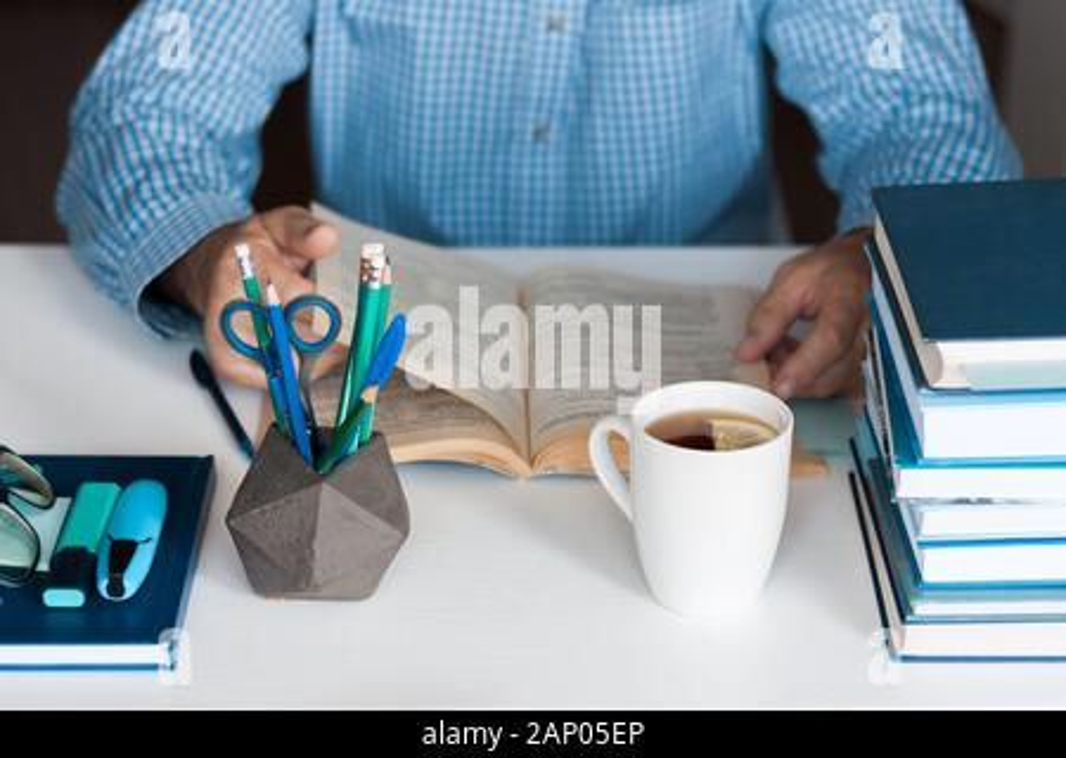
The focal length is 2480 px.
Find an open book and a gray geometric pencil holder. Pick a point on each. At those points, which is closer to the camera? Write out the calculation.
Open book: pixel (510, 349), depth ≈ 138.0 cm
Gray geometric pencil holder: pixel (318, 522), depth ≈ 117.9 cm
Depths: 117.9 < 138.0
Closer: gray geometric pencil holder
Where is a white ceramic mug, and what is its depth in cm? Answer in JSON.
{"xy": [702, 498], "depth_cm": 116.1}
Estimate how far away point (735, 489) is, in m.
1.16
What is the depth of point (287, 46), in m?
1.77
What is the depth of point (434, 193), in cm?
187.2
